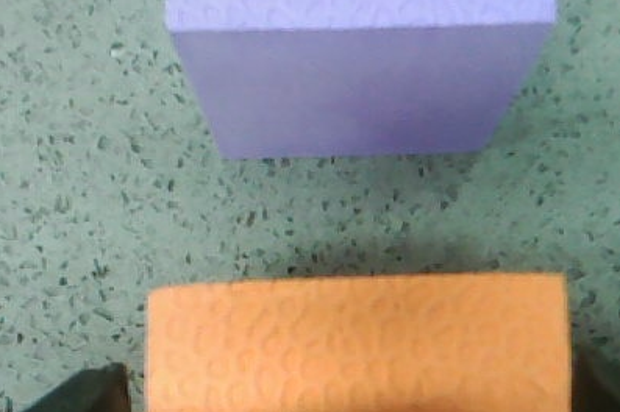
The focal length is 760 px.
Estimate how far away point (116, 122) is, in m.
0.18
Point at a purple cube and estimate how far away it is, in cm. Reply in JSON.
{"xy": [341, 25], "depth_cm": 11.8}
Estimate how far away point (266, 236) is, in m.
0.17
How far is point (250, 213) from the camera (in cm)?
17.3
